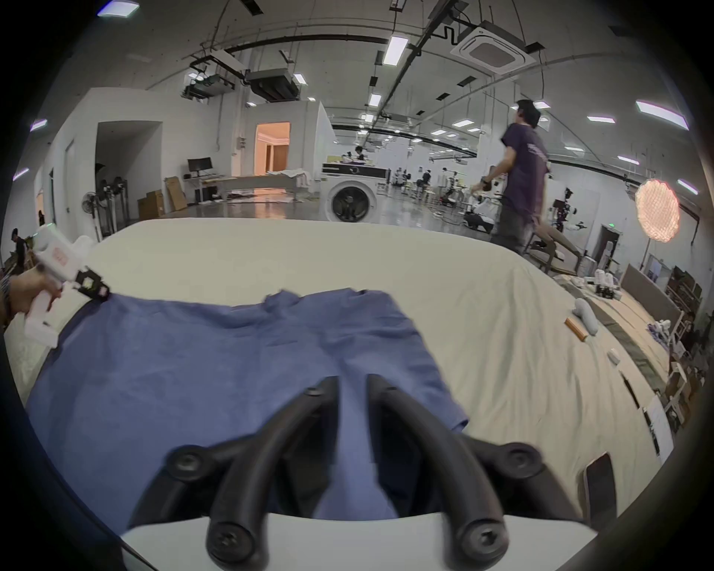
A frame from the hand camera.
**What depth would a depth sensor at the camera report for the spot at (220, 143), in meters? Roughly is fine. Digits only.**
4.4

**Tell me the distance from the viewpoint to the spot at (246, 264). (in meters) Roughly is fine. Digits only.**
0.4

**How much distance lies between the spot at (307, 212) and the spot at (243, 163), point to point, in meters? Roughly is fine. Digits only.**
4.0

